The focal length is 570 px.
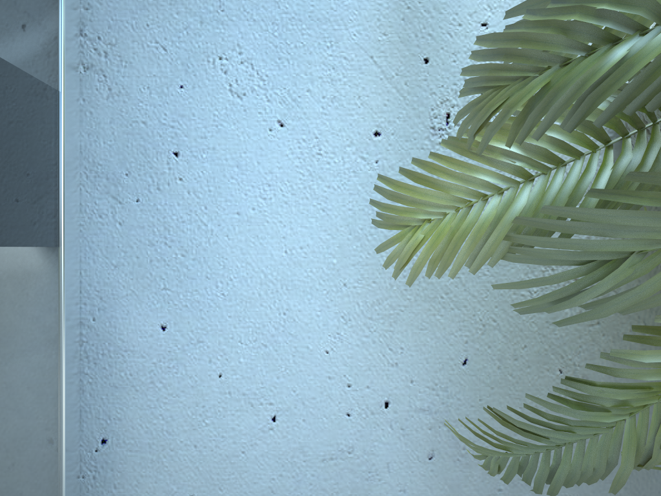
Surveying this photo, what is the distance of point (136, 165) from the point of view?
0.98 meters

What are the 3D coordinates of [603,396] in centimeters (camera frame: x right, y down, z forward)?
(27, 15, 57)

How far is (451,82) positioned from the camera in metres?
0.98

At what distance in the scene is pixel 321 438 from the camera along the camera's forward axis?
98 centimetres

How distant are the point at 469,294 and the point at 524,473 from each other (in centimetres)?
33

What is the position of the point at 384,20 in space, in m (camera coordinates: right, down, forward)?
(0.09, -0.39, 0.98)

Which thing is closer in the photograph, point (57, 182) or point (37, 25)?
point (37, 25)

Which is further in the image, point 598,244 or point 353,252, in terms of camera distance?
point 353,252

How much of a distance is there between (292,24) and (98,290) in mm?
563

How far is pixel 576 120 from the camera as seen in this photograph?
41 cm

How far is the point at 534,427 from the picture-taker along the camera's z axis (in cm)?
64

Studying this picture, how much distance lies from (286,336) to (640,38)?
724 mm

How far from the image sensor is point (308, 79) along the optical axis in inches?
38.5

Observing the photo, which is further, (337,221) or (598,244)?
(337,221)

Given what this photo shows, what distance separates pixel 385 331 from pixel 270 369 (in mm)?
207

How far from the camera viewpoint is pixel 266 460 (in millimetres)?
979

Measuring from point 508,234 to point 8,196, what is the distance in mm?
645

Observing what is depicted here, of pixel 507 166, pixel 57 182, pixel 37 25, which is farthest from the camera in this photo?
pixel 57 182

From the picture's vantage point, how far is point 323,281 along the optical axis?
98 centimetres

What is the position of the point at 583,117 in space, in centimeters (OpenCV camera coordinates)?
(18, -9, 41)

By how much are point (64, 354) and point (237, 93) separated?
515 millimetres

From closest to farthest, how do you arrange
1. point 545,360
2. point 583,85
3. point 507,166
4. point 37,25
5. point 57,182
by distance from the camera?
point 583,85, point 507,166, point 37,25, point 57,182, point 545,360

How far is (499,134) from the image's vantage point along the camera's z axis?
1.84ft
